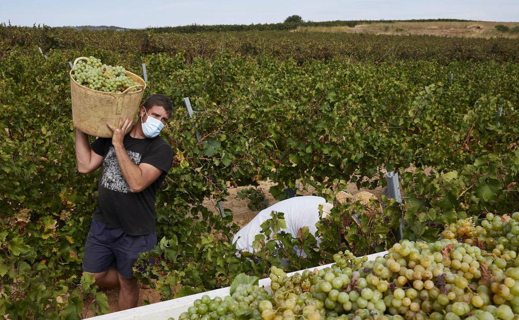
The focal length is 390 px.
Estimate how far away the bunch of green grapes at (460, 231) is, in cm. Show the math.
Edge pixels: (443, 231), (485, 240)
Real size ≈ 15.9 cm
Apparent size = √((485 - 443)² + (240 - 231)²) = 43 px
Depth = focal length · real size / apparent size = 390 · 15.9 / 43 = 144.2 cm
